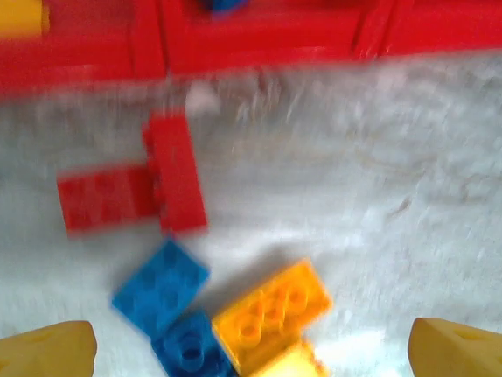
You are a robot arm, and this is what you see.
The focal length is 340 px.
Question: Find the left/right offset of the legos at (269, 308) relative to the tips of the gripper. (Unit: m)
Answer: right: 0.011

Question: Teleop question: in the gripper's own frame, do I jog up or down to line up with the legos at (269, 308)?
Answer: down

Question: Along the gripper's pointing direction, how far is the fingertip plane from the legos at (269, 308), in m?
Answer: 0.081

